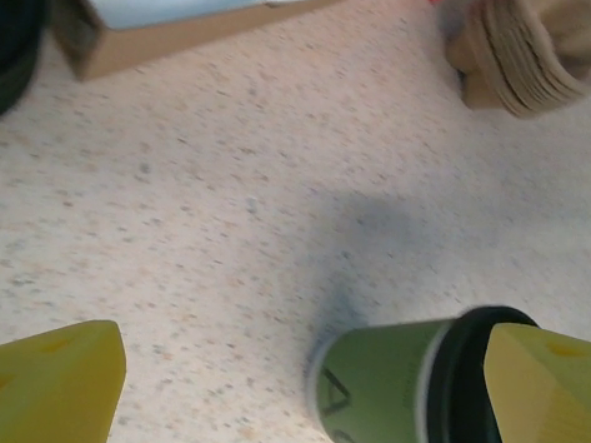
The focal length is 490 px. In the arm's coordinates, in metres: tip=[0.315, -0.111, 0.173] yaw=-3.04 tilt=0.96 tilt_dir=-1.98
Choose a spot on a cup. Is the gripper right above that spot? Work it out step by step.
Cup: pixel (399, 397)
Spot straight below the gripper: (101, 336)
Error right in the picture ≈ 0.098 m
Error up in the picture ≈ -0.022 m
Picture right, in the arm's axes = (cos(yaw), sin(yaw)) = (cos(-3.04), sin(-3.04)) = (-0.995, -0.101)
Picture up, in the arm's axes = (-sin(yaw), cos(yaw)) = (0.101, -0.995)
Move = error right × picture right + error up × picture up = 0.098 × (-0.995, -0.101) + (-0.022) × (0.101, -0.995) = (-0.100, 0.012) m
Goal = tip + move = (0.315, -0.111) + (-0.100, 0.012) = (0.215, -0.099) m
Distance to move = √((-0.100)² + 0.012²) = 0.101 m
Lined up (within 0.02 m)? 0.101 ≥ 0.02, so no
